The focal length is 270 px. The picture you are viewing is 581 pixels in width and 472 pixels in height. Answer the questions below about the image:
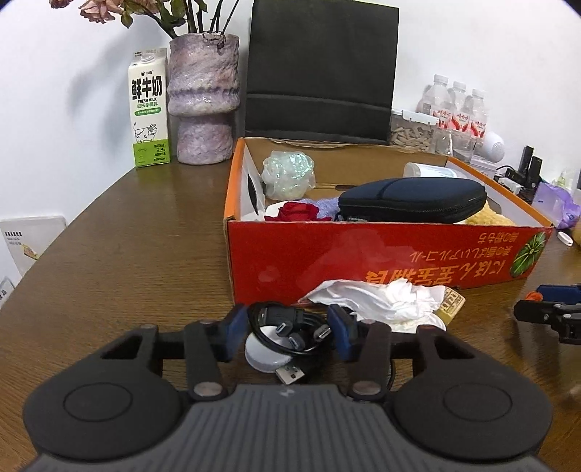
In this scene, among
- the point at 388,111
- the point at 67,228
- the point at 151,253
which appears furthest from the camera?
the point at 388,111

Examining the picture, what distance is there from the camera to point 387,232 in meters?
0.156

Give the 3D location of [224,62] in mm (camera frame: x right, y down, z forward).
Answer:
(-107, -302, 372)

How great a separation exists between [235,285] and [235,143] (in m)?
0.400

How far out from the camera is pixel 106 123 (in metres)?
0.494

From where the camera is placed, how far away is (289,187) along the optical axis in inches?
12.33

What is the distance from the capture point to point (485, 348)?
0.154 meters

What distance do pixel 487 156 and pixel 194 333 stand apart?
0.744m

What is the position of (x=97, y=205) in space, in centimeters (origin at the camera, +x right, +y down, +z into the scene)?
(-28.0, -5.5, 32.4)

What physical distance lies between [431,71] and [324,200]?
0.479 m

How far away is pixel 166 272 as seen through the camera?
216 mm

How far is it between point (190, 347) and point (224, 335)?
1.8 cm

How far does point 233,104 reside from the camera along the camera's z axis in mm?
425

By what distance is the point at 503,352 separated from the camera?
149 mm

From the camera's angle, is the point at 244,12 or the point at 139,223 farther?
the point at 244,12

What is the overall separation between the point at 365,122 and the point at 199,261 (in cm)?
37.7

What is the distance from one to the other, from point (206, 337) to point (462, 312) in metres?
0.203

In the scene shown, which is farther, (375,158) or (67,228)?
(375,158)

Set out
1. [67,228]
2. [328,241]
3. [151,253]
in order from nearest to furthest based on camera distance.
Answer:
[328,241]
[151,253]
[67,228]

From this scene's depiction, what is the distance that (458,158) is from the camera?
473 mm

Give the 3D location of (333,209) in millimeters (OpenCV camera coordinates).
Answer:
(53, -39, 307)

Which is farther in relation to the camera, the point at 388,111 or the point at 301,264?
the point at 388,111

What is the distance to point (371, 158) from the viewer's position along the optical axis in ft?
1.202
